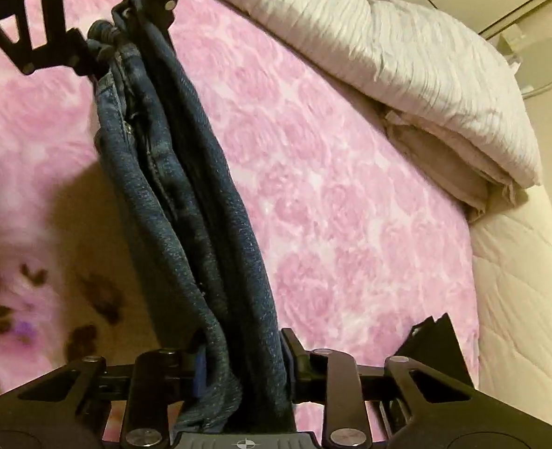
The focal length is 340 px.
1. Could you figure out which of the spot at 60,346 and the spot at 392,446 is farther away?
spot at 60,346
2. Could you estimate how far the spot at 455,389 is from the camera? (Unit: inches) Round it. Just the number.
3
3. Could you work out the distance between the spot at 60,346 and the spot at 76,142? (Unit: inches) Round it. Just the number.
8
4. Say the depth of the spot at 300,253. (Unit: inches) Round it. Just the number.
18
